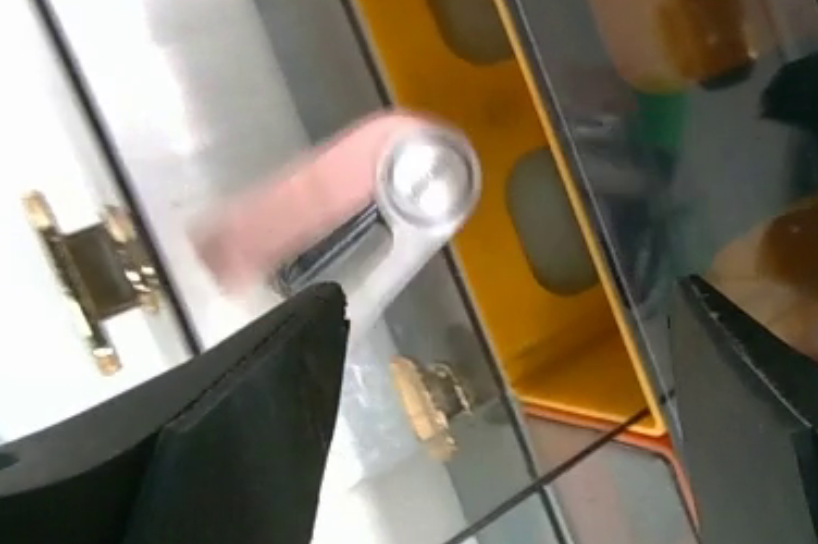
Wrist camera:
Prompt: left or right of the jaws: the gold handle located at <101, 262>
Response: From what I can see, left.

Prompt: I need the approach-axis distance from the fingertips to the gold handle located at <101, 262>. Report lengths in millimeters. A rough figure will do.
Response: 12 mm.

